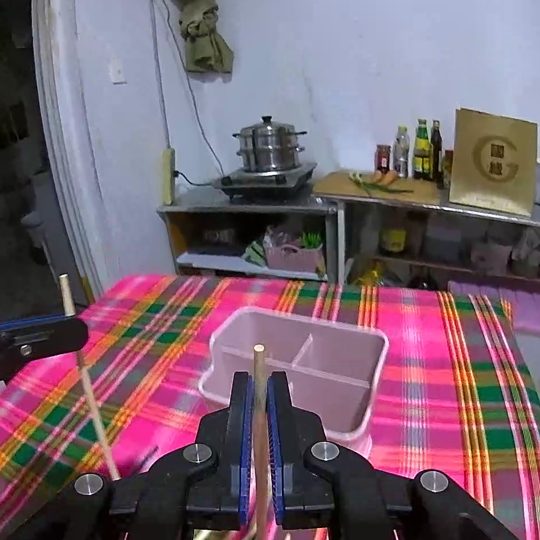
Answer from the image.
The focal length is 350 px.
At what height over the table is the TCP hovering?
22.4 centimetres
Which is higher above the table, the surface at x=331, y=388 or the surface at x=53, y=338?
the surface at x=53, y=338
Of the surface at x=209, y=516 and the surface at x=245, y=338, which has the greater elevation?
the surface at x=209, y=516
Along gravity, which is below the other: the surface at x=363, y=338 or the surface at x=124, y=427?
the surface at x=124, y=427
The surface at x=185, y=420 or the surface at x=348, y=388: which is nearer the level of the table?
the surface at x=185, y=420
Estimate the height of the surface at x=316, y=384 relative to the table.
10.9 centimetres
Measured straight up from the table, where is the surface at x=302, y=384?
10.5 centimetres
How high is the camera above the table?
31.9 centimetres
